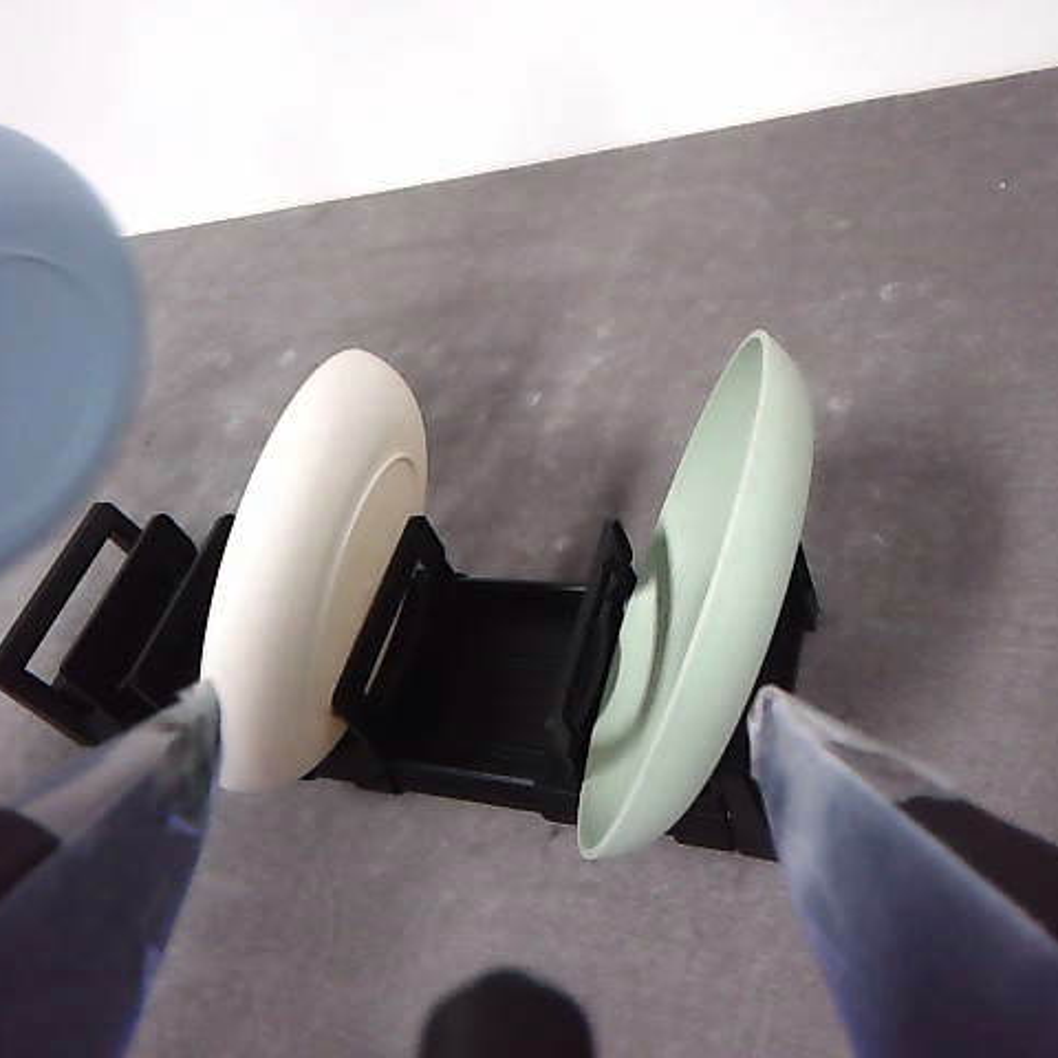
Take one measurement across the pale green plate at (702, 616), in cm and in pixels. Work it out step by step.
Physical span ~ 16.2 cm
Edge pixels: (622, 851), (787, 357)
Span in the image = sqrt((787 - 622)**2 + (851 - 357)**2) = 521 px
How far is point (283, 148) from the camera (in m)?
0.856
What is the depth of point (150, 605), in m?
0.554
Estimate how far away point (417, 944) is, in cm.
42.2
